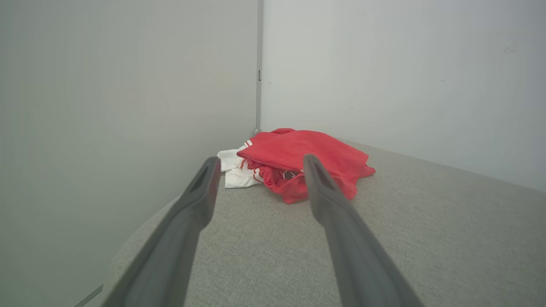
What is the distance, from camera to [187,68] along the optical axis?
1.652 feet

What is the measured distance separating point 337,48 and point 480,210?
52.0cm

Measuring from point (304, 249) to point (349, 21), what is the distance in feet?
1.991

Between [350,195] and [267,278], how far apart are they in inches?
5.72

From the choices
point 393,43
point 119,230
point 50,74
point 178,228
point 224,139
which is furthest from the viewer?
point 224,139

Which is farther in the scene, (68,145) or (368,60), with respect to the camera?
(368,60)

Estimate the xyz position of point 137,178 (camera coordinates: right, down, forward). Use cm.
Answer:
(-29.6, 7.0, 46.3)

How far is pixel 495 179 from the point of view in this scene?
1.260ft

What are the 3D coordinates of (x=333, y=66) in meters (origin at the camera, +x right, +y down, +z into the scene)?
(0.192, -0.249, 0.648)

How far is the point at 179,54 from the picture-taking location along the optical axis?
0.478 meters

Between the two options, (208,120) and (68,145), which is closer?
(68,145)

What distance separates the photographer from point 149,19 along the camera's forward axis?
40.3 cm

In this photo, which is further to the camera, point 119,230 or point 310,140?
point 119,230

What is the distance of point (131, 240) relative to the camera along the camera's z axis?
11.51 inches

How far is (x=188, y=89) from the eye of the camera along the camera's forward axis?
52.3cm

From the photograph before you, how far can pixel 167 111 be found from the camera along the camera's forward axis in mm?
488

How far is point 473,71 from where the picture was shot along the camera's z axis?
48.8 centimetres

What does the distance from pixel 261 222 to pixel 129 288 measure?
243mm

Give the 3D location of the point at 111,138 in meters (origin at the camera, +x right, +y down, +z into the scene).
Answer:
(-0.306, -0.017, 0.396)

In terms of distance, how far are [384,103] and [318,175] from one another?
0.626 metres

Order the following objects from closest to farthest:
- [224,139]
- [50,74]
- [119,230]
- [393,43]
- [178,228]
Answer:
[178,228]
[50,74]
[119,230]
[393,43]
[224,139]

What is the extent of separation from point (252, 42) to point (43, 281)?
0.757 meters

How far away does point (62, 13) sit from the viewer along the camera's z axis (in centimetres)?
29.0
